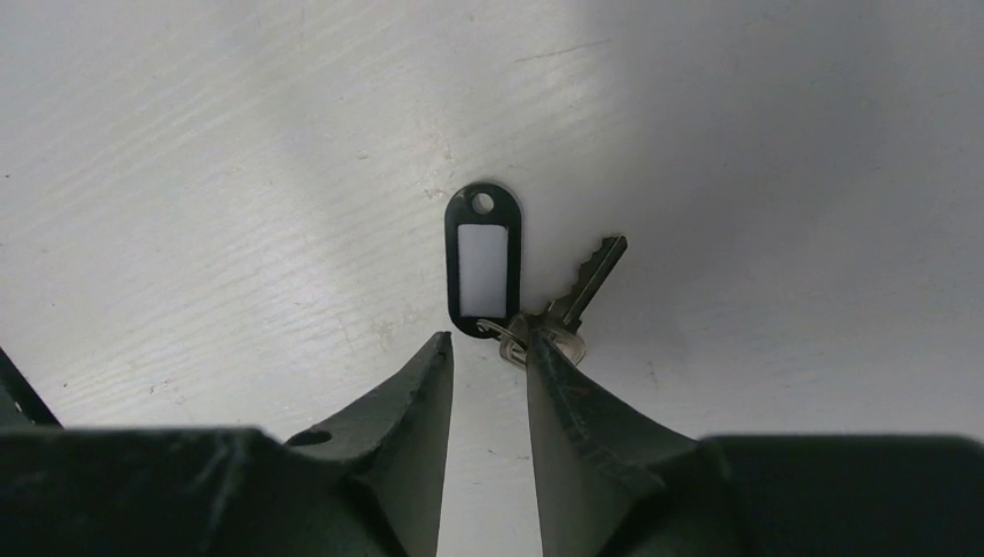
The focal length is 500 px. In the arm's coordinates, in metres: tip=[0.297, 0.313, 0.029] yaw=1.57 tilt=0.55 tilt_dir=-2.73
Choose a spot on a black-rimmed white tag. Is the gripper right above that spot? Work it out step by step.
Black-rimmed white tag: at (483, 217)
Going straight down, the gripper lands at: (496, 329)
Error right in the picture ≈ -0.004 m
Error up in the picture ≈ 0.035 m
Picture right, in the arm's axes = (cos(yaw), sin(yaw)) = (cos(1.57), sin(1.57)) = (0.001, 1.000)
Picture up, in the arm's axes = (-sin(yaw), cos(yaw)) = (-1.000, 0.001)
Move = error right × picture right + error up × picture up = -0.004 × (0.001, 1.000) + 0.035 × (-1.000, 0.001) = (-0.035, -0.004) m
Goal = tip + move = (0.297, 0.313) + (-0.035, -0.004) = (0.262, 0.309) m
Distance to move = √((-0.035)² + (-0.004)²) = 0.035 m
Lined up (within 0.02 m)? 0.035 ≥ 0.02, so no
